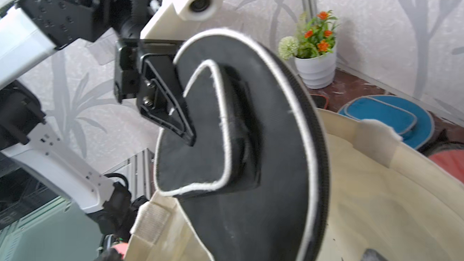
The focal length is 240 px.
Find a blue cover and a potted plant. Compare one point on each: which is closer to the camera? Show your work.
Blue cover: at (361, 109), depth ≈ 57.3 cm
Potted plant: at (312, 44), depth ≈ 67.7 cm
Comparison: 57.3 < 67.7
Closer to the camera: blue cover
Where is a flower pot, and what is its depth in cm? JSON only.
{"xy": [316, 68], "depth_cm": 69.4}
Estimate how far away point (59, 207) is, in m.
0.82
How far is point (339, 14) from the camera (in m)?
0.72
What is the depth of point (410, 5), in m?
0.52
